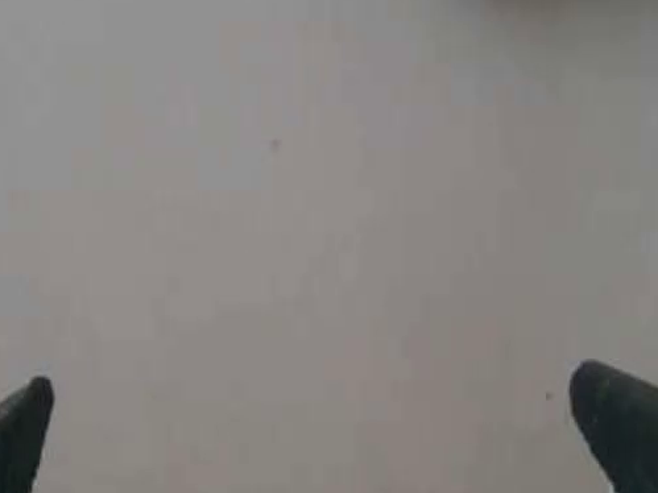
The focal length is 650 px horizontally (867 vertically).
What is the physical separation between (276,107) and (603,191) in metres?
0.223

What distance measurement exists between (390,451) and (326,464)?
5.1cm

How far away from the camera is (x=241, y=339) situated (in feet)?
1.542

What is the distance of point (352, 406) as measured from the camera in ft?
1.614

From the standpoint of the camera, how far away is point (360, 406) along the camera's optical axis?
19.38 inches

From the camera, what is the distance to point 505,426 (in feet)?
1.659

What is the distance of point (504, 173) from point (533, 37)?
0.216 feet

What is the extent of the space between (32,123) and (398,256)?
0.844 ft

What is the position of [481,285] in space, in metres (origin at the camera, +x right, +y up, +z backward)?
(0.107, -0.022, -0.470)

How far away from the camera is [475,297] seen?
472 mm

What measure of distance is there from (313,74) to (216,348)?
0.539 feet

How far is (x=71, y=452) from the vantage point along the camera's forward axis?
489mm

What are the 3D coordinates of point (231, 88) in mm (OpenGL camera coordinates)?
(-63, 75, -418)

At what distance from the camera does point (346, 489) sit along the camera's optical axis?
0.513 meters

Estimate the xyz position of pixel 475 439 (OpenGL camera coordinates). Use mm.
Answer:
(113, -114, -507)

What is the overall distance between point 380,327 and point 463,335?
0.061 metres

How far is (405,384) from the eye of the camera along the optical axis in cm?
48.9

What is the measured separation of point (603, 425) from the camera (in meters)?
0.120
